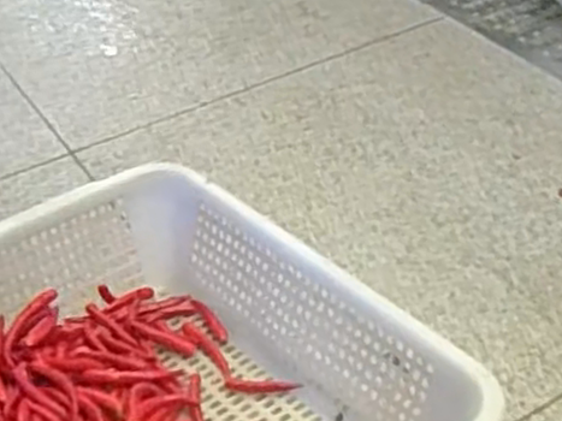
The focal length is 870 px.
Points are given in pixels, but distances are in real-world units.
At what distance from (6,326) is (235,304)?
8.15 inches

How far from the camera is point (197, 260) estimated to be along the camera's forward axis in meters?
0.826

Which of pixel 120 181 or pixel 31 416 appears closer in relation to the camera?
pixel 31 416

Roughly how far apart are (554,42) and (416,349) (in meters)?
0.687

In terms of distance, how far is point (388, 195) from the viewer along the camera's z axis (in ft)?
3.162

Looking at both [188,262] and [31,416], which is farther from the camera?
[188,262]

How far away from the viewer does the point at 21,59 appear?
120.6 cm

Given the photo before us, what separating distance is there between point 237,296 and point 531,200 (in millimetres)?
352

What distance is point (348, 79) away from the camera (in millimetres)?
1139

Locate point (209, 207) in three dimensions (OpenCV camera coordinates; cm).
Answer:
(-6.6, -0.2, 80.3)

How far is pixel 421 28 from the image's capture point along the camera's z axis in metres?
1.239

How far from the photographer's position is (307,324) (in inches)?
29.10

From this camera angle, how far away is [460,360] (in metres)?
0.634

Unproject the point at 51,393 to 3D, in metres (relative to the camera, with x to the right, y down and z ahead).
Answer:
(-0.190, 0.152, 0.704)

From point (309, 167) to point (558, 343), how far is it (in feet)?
1.149

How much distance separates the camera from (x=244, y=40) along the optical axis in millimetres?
1227

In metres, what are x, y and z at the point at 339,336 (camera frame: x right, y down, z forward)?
(0.049, 0.105, 0.715)

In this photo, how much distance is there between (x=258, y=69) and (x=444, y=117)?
0.260 meters

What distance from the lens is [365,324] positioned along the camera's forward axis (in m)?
0.691

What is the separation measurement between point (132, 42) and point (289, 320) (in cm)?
61.5
